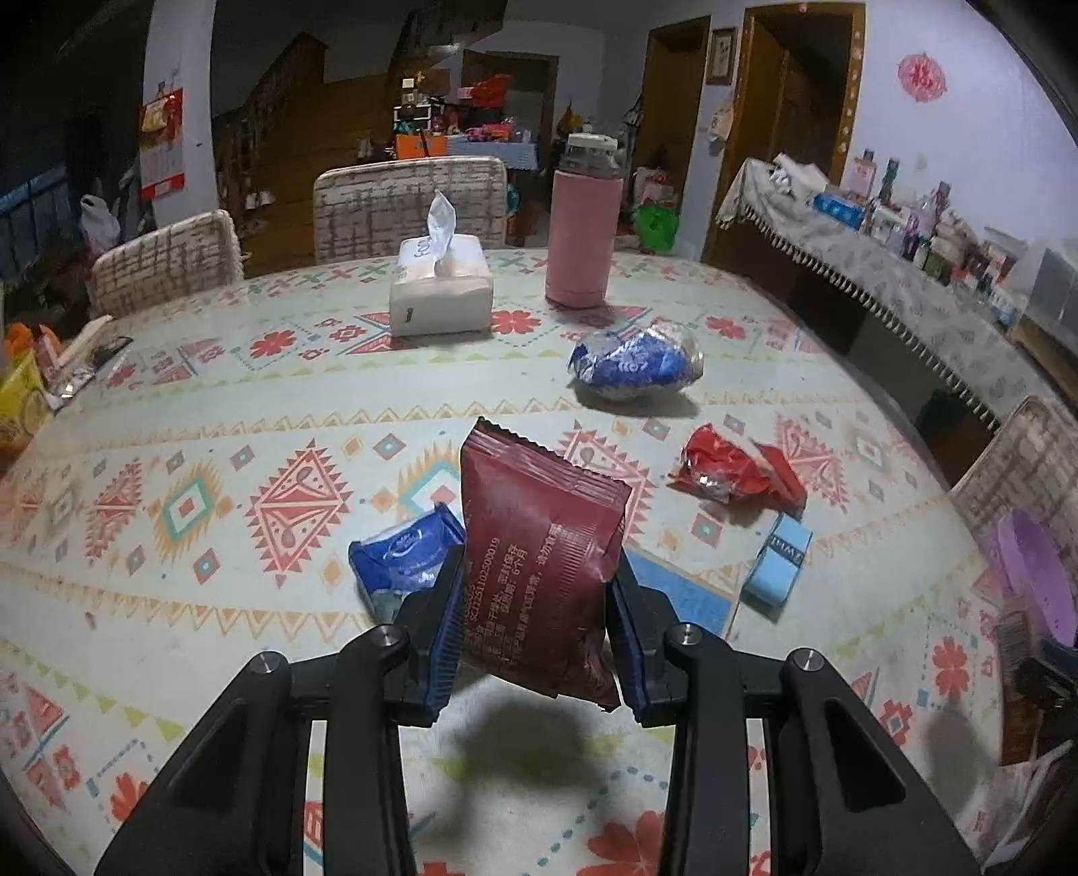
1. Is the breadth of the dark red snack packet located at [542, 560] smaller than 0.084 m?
yep
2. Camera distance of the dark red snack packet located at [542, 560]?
9.5 cm
